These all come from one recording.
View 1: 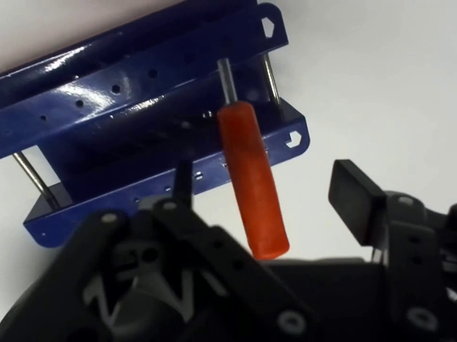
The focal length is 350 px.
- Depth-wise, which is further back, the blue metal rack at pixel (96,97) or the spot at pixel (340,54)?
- The spot at pixel (340,54) is the more distant one.
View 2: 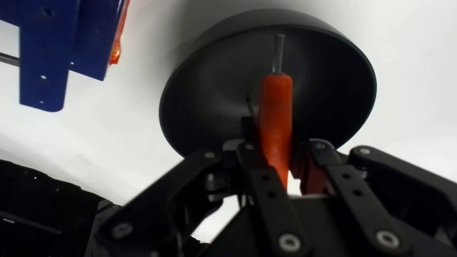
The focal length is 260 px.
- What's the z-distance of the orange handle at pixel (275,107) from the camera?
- I'd say 14.2 centimetres.
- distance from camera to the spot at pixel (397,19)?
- I'd estimate 27.3 centimetres.
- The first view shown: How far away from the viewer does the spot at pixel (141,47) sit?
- It's roughly 22.4 centimetres from the lens.
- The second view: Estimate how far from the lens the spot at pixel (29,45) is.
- 17.9 centimetres from the camera.
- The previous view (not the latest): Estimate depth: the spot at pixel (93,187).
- Depth: 24.1 centimetres.
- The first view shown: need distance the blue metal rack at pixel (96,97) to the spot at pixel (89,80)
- 1.0 centimetres or so.
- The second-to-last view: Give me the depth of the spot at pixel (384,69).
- Looks like 30.0 centimetres.
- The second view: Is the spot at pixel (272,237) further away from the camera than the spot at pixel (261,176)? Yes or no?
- no
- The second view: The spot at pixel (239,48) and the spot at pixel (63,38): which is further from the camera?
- That would be the spot at pixel (239,48).
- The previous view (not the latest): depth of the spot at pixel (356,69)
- Maybe 29.6 centimetres.
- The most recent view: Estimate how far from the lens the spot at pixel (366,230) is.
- Around 7.2 centimetres.
